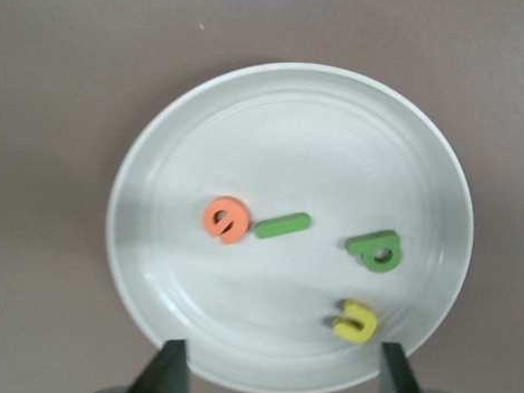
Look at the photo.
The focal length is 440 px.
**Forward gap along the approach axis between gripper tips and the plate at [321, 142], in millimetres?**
89 mm.

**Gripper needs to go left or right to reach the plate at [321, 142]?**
Right!

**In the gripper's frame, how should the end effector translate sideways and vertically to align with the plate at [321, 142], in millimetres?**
Right by 15 mm, up by 84 mm.

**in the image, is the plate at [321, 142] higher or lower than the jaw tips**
Higher.

